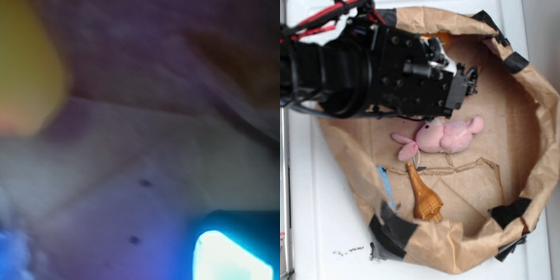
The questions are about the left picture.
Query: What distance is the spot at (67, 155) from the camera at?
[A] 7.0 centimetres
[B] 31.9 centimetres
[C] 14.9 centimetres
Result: [A]
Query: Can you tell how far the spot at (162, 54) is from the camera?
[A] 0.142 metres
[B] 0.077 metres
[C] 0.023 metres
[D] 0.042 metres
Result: [B]
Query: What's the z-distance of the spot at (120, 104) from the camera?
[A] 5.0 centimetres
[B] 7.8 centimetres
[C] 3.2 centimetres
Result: [B]
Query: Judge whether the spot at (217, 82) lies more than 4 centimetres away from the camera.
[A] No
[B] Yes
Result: [B]
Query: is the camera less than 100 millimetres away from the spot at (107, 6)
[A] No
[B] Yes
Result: [B]
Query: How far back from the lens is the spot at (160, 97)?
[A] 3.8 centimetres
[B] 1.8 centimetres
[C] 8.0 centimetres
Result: [C]
